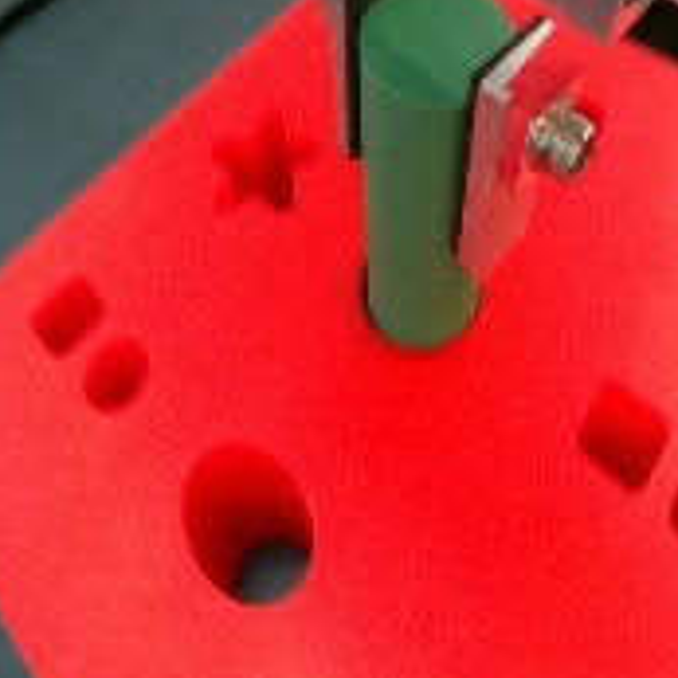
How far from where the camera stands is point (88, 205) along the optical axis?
20.7 cm

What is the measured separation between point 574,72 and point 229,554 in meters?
0.14

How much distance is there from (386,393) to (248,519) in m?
0.06

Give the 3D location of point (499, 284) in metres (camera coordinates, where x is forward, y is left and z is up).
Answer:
(0.172, -0.046, 0.012)

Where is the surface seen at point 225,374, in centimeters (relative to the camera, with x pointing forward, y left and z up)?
(17.0, 3.1, -0.7)

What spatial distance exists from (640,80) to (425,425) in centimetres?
12.5

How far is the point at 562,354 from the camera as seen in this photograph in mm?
159

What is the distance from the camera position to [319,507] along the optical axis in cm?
15.0

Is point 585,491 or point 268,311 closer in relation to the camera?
point 585,491

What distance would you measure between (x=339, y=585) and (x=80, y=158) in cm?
22.6

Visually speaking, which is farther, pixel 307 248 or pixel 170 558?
pixel 307 248

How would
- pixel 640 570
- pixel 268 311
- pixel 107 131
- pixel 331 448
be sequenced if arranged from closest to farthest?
1. pixel 640 570
2. pixel 331 448
3. pixel 268 311
4. pixel 107 131

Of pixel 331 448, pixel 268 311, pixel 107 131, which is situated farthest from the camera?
pixel 107 131

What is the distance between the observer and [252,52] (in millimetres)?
233

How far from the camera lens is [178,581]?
147 millimetres

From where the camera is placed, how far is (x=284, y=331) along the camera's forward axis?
174 millimetres

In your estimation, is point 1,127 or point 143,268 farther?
point 1,127

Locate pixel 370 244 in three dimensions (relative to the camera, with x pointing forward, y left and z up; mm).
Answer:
(151, -8, 17)

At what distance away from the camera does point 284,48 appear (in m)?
0.23

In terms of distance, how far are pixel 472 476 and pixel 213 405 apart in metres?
0.07

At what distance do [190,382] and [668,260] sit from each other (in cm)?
13.7

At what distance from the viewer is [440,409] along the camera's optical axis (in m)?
0.16

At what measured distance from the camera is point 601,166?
0.610ft
